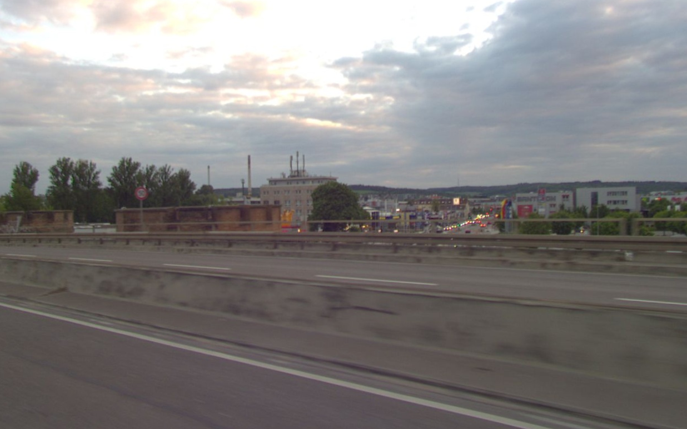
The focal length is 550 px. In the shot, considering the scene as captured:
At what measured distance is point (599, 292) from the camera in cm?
978

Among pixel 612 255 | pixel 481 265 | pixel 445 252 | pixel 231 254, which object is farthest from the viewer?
pixel 231 254

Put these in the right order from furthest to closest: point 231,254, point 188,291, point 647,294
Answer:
point 231,254 > point 647,294 > point 188,291

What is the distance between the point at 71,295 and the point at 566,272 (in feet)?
34.8

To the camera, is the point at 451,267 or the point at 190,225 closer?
the point at 451,267

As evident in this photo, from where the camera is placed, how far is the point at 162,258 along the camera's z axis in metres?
20.5

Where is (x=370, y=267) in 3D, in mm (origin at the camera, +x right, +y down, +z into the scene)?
(688, 1394, 15043)

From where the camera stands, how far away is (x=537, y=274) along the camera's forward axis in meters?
12.8

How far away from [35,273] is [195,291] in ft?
18.3

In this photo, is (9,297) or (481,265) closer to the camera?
(9,297)

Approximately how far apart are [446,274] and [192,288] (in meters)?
6.51

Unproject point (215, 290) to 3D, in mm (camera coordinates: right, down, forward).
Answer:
(-1858, 1066, 7880)

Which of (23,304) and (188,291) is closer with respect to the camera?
(188,291)

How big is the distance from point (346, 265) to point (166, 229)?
15.5m

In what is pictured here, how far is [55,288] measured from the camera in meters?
10.8

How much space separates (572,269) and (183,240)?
50.7 feet

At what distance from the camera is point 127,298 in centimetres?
919

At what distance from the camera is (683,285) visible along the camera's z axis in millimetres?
10553

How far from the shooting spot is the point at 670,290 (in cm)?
992

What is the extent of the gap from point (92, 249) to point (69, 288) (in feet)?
58.9

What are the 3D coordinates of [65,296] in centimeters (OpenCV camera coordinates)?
(-532, 152, 1014)

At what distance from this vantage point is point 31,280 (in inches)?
452

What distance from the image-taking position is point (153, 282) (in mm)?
8818
